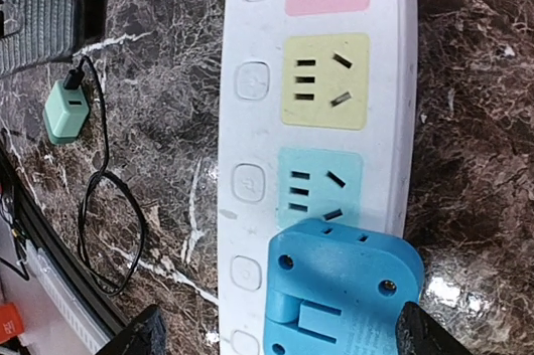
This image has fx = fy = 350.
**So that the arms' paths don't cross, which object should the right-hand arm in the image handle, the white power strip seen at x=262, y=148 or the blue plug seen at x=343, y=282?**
the blue plug

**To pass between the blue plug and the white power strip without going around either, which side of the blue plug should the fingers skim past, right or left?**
left

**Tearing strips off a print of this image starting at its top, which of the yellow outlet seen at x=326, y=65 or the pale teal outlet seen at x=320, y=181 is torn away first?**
the yellow outlet

